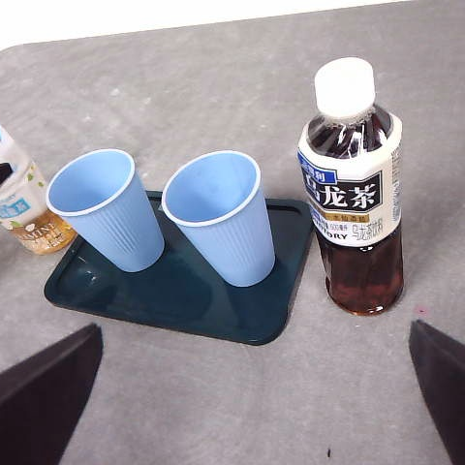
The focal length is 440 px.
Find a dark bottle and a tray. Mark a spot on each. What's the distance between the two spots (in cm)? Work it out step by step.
Dark bottle: pixel (348, 152), depth ≈ 24.0 cm
Tray: pixel (177, 294), depth ≈ 42.2 cm
Offset across the image ≈ 16.4 cm
Depth offset = 42.2 − 24.0 = 18.2 cm
Total distance = √(offset across the image² + depth offset²) = √(16.4² + 18.2²) = 24.5 cm
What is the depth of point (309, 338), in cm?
36.3
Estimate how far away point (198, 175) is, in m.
0.38
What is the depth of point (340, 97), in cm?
22.8
